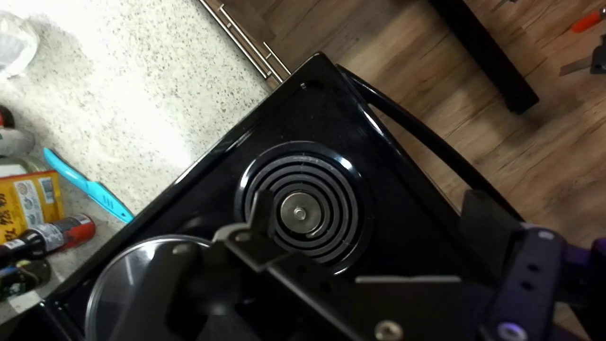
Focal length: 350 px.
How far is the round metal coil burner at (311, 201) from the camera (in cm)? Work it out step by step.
True size: about 18.2 cm
Endpoints: (252, 162), (368, 239)
Size in pixels = sqrt((368 - 252)^2 + (239 - 162)^2) = 139 px
Distance from the camera = focal length * true size / size in pixels = 350 * 18.2 / 139 = 45.8 cm
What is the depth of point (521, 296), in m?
0.080
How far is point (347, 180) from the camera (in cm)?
43.7
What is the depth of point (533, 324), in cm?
7.0
